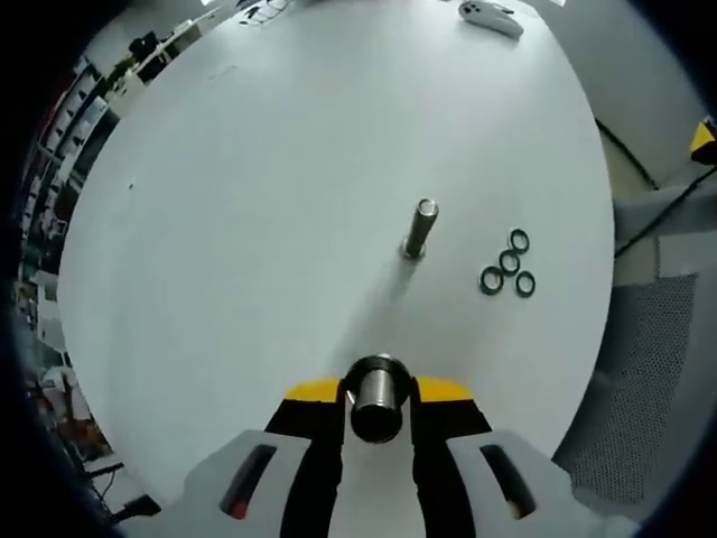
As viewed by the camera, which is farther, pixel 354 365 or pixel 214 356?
pixel 214 356

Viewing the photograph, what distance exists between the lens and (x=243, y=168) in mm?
173

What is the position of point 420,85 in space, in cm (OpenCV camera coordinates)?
(4.8, -19.2, 18.3)

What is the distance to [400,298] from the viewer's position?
14.9cm

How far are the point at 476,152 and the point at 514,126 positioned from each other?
0.07 m

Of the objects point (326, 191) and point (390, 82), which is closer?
point (326, 191)

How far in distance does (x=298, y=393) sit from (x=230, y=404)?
0.11 metres

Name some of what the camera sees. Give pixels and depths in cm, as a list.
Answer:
- threaded stud (418, 228): 10.7 cm
- white worktop (247, 224): 16.3 cm
- metal cylinder (375, 398): 8.3 cm

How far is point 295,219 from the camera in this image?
0.16m

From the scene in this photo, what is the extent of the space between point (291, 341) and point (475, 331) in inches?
4.78

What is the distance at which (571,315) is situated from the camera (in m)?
0.14

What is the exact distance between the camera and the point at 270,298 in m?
0.15

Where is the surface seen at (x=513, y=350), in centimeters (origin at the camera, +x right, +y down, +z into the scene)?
(9.8, 5.3, 13.9)

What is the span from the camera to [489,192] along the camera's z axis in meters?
0.16

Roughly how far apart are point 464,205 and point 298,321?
14.0 cm

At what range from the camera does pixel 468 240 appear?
0.15 m

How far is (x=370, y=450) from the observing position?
0.13 metres

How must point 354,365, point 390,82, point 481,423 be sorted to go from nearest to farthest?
1. point 481,423
2. point 354,365
3. point 390,82
